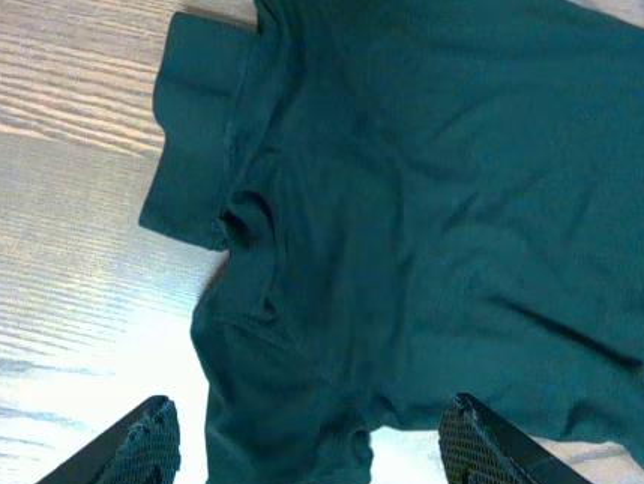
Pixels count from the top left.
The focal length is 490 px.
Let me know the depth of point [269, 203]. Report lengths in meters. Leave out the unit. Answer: 0.421
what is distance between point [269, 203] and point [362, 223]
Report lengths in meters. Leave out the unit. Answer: 0.084
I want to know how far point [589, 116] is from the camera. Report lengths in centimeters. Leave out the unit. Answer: 46.4
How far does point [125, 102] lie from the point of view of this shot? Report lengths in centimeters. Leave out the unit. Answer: 41.7
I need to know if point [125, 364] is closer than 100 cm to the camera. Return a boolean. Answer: True
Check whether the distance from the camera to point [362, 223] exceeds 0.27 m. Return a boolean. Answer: True
